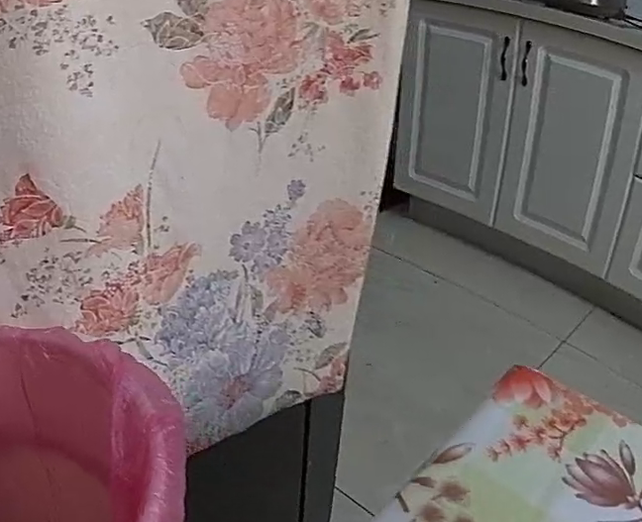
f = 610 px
What depth would a depth sensor at the camera report for the surface at (228, 310)? [metres] Number only. Answer: 0.517
How much is the distance from the surface at (405, 427) to the surface at (484, 228)? [metres] Number only. Answer: 0.850
Distance of the surface at (442, 290) from the lens? [metres] Number only. Answer: 1.693
For my depth test, please say which of the surface at (35, 380) and the surface at (131, 422) is the farther object. Answer: surface at (35, 380)
quick q: the surface at (484, 228) farther from cam than the surface at (12, 218)? True or false? Answer: true
Looking at this photo, what's the depth of the surface at (405, 427)? [metres] Number only. Answer: 1.221
